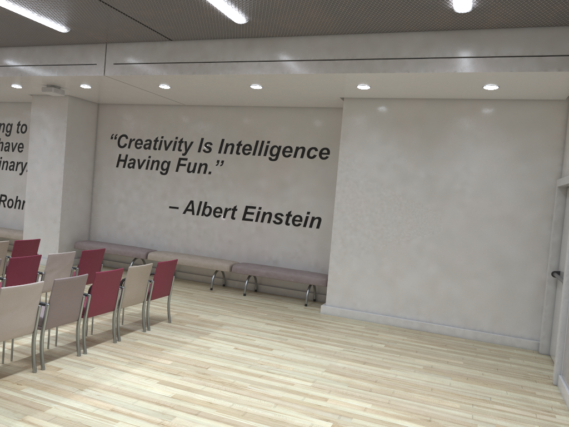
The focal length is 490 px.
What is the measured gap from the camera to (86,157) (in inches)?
417

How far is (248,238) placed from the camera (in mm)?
9494

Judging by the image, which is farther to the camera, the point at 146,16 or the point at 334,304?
the point at 334,304

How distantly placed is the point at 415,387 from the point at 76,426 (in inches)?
128

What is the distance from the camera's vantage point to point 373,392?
4894 millimetres

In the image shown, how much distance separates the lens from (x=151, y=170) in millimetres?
10284

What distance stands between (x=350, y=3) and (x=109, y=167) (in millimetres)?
7119

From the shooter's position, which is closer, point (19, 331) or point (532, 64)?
point (19, 331)

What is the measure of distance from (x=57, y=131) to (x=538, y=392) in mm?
9516

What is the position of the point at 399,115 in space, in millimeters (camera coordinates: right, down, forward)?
(1781, -1522, 7613)

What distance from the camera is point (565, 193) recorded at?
6643 mm

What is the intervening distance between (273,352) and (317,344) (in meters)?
0.73

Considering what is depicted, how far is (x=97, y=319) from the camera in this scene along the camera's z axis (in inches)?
261

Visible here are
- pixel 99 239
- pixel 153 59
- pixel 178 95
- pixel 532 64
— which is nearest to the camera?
pixel 532 64

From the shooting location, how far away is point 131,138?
1047 centimetres

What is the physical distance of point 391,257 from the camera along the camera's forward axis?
7675 mm

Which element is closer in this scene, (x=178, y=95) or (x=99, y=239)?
(x=178, y=95)

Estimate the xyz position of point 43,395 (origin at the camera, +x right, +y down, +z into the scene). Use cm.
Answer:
(-206, 155, 421)

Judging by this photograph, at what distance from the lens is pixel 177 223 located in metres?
10.1

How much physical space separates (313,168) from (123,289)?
4.40m

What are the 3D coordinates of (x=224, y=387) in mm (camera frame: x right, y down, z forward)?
(-570, 1658, 4704)

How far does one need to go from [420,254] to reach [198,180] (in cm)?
466

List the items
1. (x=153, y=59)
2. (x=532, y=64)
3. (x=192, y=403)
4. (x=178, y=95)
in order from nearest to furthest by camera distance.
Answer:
(x=192, y=403), (x=532, y=64), (x=153, y=59), (x=178, y=95)
